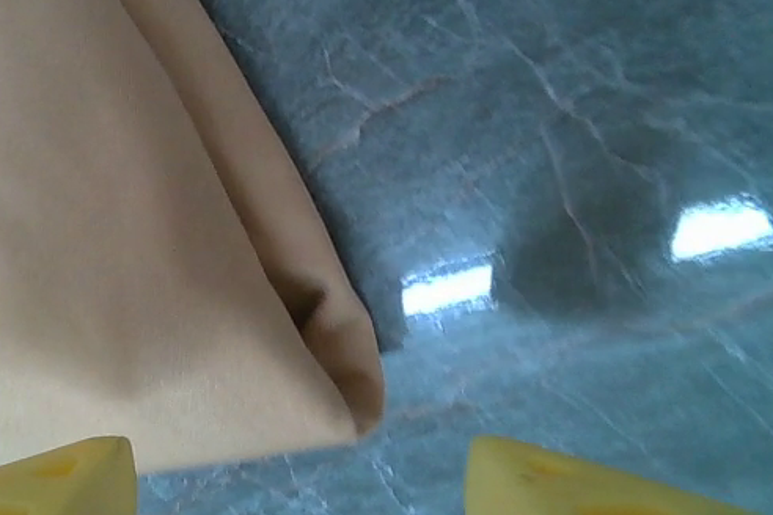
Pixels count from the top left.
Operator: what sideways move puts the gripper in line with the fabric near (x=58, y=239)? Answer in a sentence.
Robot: Lining my fingers up with the fabric near (x=58, y=239) takes a sideways move of 0.042 m to the left.
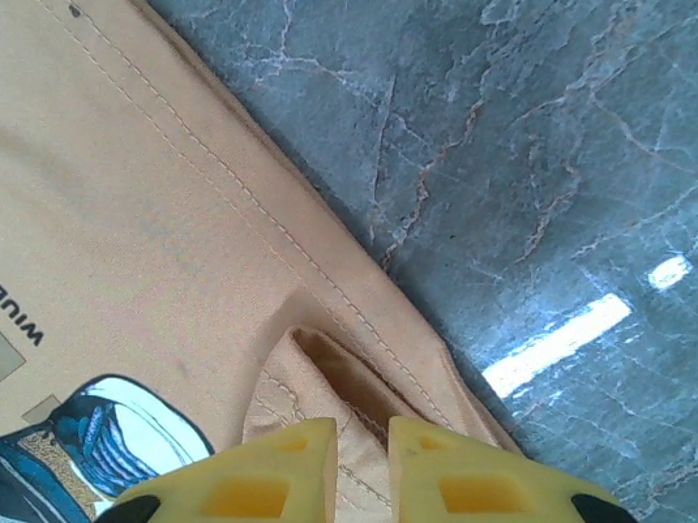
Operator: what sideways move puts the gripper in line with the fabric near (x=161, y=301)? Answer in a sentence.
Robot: Lining my fingers up with the fabric near (x=161, y=301) takes a sideways move of 0.054 m to the left.
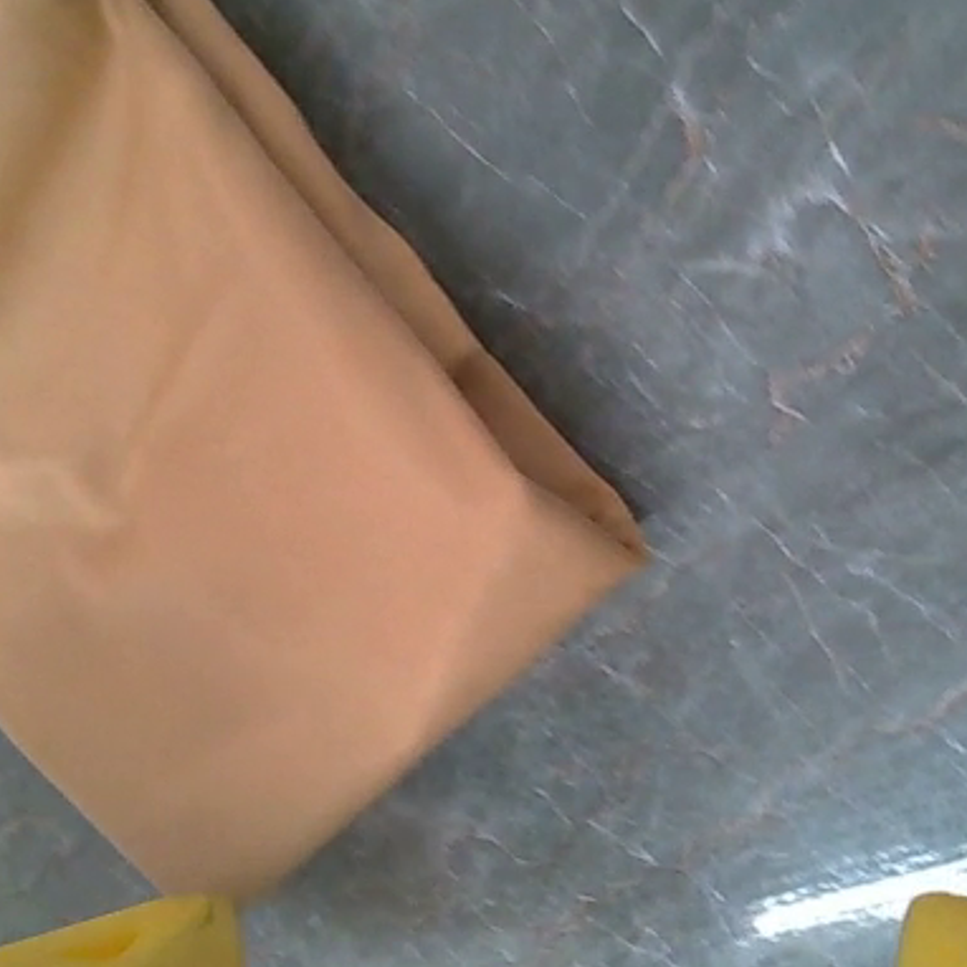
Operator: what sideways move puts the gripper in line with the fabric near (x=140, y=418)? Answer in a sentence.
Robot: Lining my fingers up with the fabric near (x=140, y=418) takes a sideways move of 0.104 m to the left.
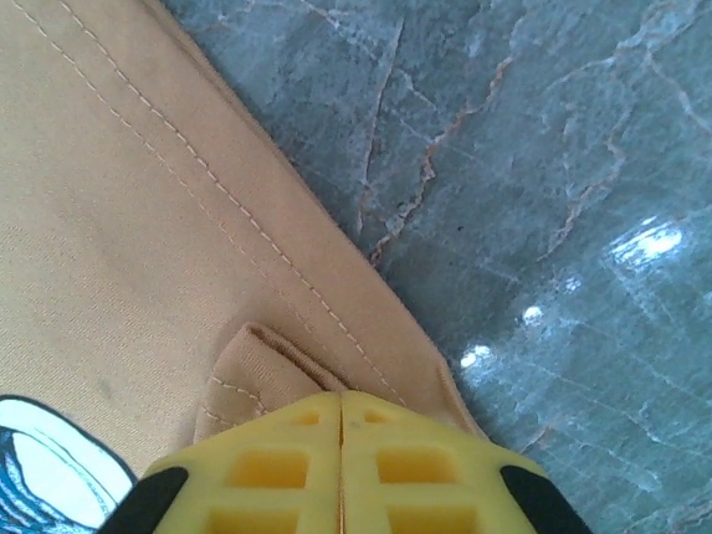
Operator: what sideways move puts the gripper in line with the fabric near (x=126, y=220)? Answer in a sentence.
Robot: Lining my fingers up with the fabric near (x=126, y=220) takes a sideways move of 0.042 m to the left.
